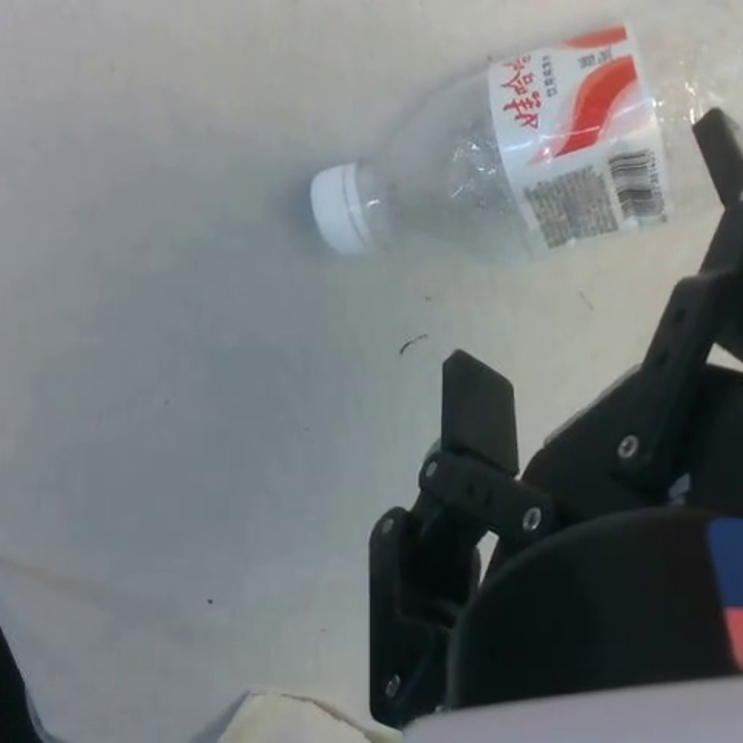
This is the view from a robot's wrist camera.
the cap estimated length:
3.0 cm
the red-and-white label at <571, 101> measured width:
4.8 cm
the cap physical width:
1.7 cm
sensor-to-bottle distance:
29.0 cm
